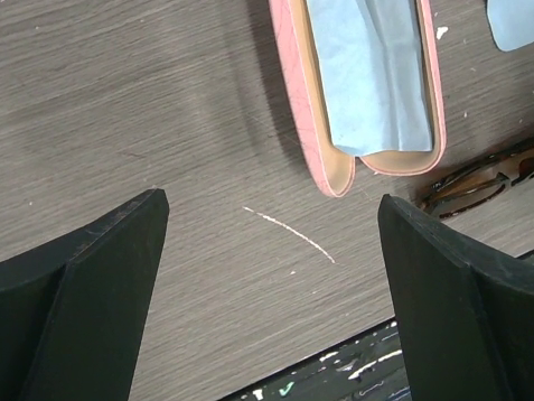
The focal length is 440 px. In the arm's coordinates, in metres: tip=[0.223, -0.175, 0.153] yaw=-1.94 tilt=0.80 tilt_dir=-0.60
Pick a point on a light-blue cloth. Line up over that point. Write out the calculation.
Light-blue cloth: pixel (367, 47)
Spot straight below the gripper: (222, 153)
Gap right in the picture ≈ 0.091 m
Gap up in the picture ≈ 0.070 m
Picture right, in the arm's axes = (cos(yaw), sin(yaw)) = (cos(-1.94), sin(-1.94)) = (-0.361, -0.933)
Picture up, in the arm's axes = (-sin(yaw), cos(yaw)) = (0.933, -0.361)
Move = gap right × picture right + gap up × picture up = 0.091 × (-0.361, -0.933) + 0.070 × (0.933, -0.361) = (0.032, -0.110) m
Target = tip + move = (0.223, -0.175) + (0.032, -0.110) = (0.255, -0.285) m
Distance to move = √(0.032² + (-0.110)²) = 0.115 m
Lined up already (within 0.02 m)? 0.115 ≥ 0.02, so no
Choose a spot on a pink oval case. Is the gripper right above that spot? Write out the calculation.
Pink oval case: pixel (283, 47)
Spot straight below the gripper: (222, 153)
Gap right in the picture ≈ 0.027 m
Gap up in the picture ≈ 0.062 m
Picture right, in the arm's axes = (cos(yaw), sin(yaw)) = (cos(-1.94), sin(-1.94)) = (-0.361, -0.933)
Picture up, in the arm's axes = (-sin(yaw), cos(yaw)) = (0.933, -0.361)
Move = gap right × picture right + gap up × picture up = 0.027 × (-0.361, -0.933) + 0.062 × (0.933, -0.361) = (0.048, -0.048) m
Target = tip + move = (0.223, -0.175) + (0.048, -0.048) = (0.271, -0.223) m
Distance to move = √(0.048² + (-0.048)²) = 0.068 m
Lined up (within 0.02 m)? 0.068 ≥ 0.02, so no
